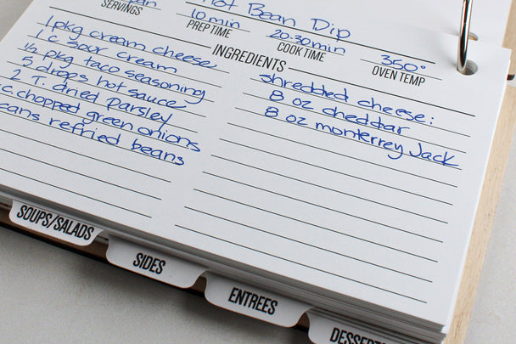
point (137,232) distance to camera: 298 mm
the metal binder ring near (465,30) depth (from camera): 327 mm
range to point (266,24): 345 mm
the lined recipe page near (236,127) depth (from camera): 317 mm
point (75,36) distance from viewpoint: 344 mm
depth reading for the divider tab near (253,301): 296 mm
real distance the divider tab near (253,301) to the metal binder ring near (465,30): 110 mm
